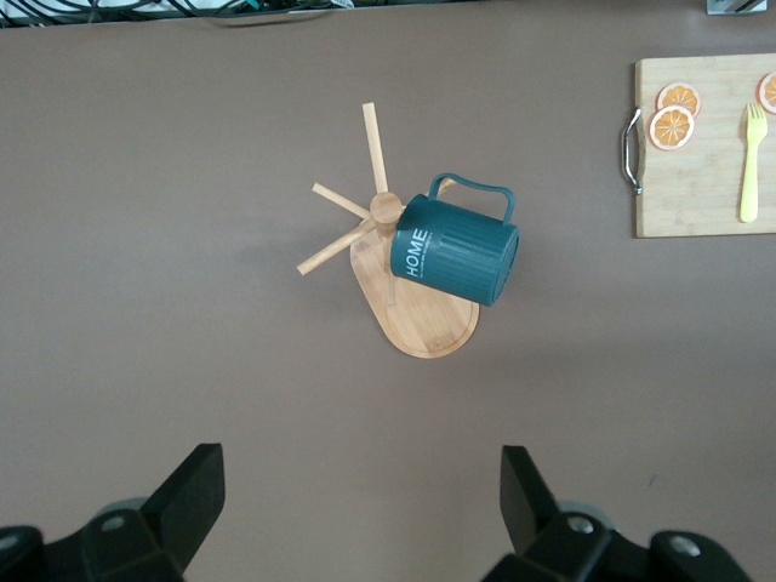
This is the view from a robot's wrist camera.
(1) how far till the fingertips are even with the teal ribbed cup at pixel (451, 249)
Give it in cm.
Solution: 24.0 cm
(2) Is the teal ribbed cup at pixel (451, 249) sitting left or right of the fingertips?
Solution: Right
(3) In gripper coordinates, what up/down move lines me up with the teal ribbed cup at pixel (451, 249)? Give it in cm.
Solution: Up: 8.1 cm
